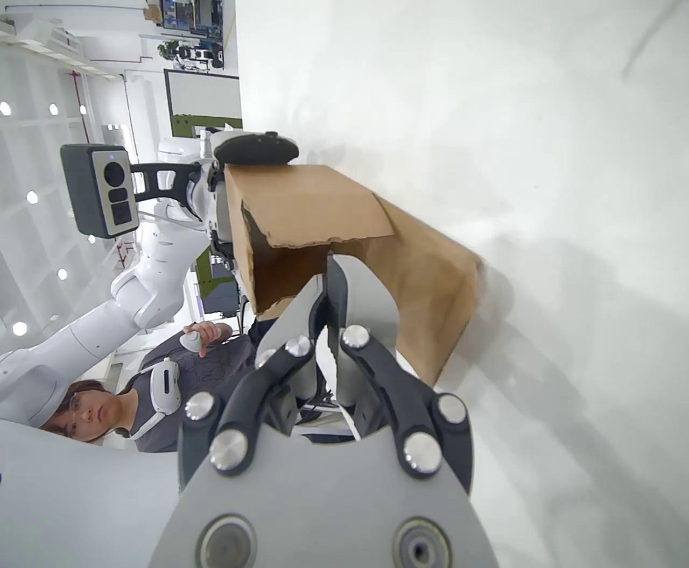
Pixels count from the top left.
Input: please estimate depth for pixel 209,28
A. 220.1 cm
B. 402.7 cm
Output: B
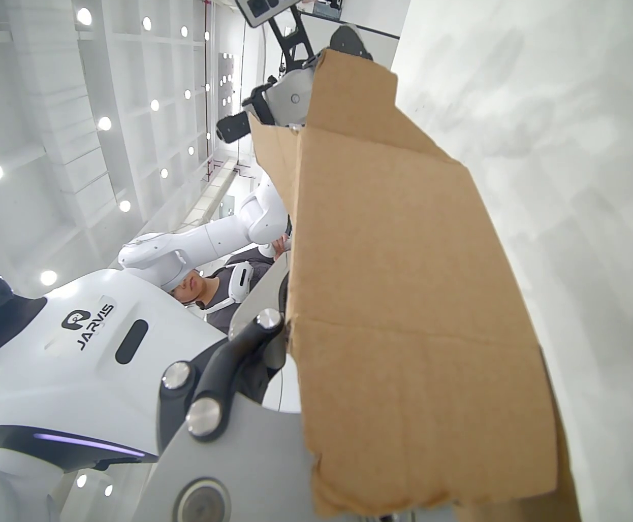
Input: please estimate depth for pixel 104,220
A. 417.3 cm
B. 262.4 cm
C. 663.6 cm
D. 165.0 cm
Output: A
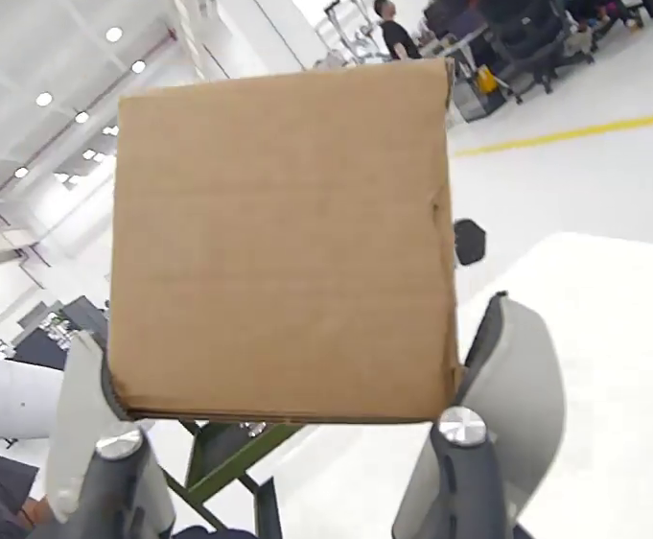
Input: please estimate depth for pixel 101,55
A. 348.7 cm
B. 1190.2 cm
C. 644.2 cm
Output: C
